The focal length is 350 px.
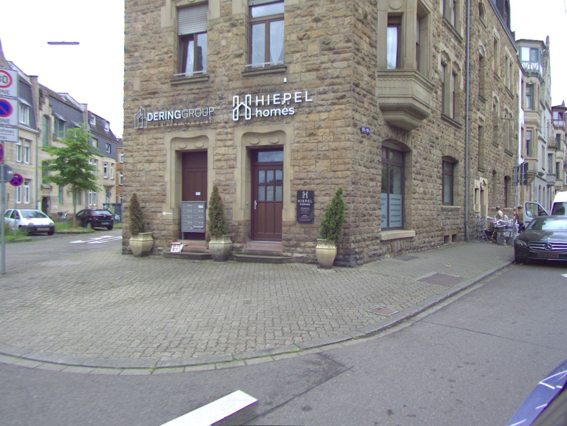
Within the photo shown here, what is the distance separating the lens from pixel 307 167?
9.11 meters

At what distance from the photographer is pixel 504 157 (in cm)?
2101

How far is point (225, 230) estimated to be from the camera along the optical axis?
30.5ft

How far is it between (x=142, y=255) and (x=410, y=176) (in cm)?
875

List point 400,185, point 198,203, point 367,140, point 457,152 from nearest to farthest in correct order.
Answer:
point 367,140
point 198,203
point 400,185
point 457,152

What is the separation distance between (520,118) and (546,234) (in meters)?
19.7

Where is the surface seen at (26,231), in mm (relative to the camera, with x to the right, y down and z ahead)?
(-12726, 870, 16891)

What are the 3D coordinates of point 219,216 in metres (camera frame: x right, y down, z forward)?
(-1.69, 0.10, 9.22)

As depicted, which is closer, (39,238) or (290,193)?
(290,193)

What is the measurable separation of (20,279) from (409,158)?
36.3 ft

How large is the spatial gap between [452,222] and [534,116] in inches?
793

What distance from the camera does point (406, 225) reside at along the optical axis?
11.8 metres

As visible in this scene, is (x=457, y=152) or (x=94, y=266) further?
(x=457, y=152)

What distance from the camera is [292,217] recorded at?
9.25m

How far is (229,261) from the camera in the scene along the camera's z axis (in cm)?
931

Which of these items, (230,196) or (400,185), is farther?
(400,185)

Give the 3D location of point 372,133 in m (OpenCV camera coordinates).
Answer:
(2.39, -2.06, 9.56)

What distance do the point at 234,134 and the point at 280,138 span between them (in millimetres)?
1329

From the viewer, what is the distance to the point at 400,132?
1084cm

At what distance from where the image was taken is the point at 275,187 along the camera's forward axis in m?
10.0

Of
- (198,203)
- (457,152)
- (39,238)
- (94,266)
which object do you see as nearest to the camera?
(94,266)

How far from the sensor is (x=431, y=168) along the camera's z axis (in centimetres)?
1296

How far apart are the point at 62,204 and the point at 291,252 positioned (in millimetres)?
37770
